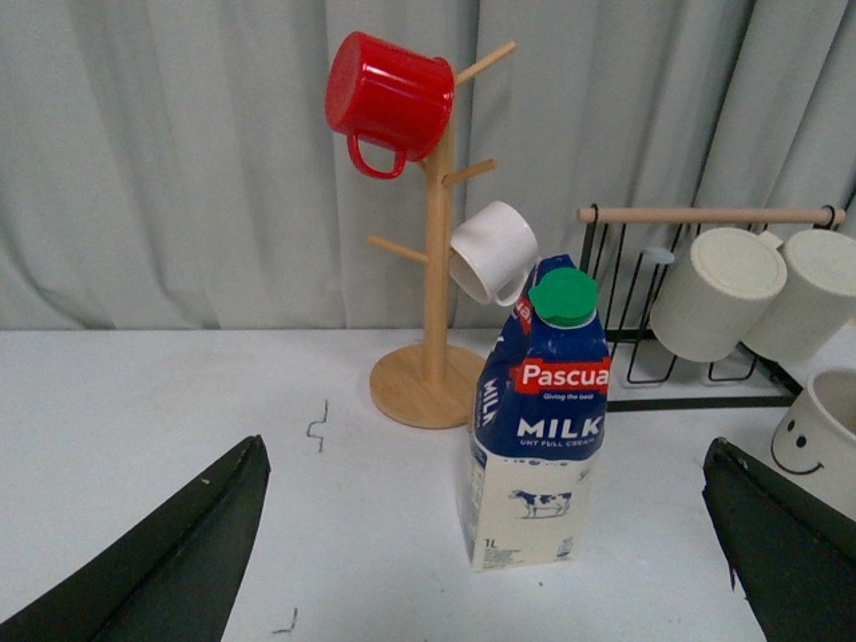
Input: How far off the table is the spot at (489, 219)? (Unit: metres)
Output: Its height is 0.169 m.
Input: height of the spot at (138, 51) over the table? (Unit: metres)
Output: Its height is 0.296 m.
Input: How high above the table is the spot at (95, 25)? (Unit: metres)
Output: Its height is 0.316 m.
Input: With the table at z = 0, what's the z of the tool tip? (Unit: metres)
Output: The tips are 0.259 m up.
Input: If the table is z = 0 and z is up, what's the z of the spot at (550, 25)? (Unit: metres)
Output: Its height is 0.317 m.
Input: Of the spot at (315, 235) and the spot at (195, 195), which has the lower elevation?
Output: It's the spot at (315, 235).
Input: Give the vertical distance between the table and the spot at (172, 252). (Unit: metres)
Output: Its height is 0.110 m.
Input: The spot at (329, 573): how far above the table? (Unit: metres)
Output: Its height is 0.000 m.
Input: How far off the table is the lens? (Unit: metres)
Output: The camera is at 0.330 m.
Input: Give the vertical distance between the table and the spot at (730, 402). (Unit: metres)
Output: It's 0.000 m up.
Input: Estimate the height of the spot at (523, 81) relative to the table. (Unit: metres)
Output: Its height is 0.275 m.
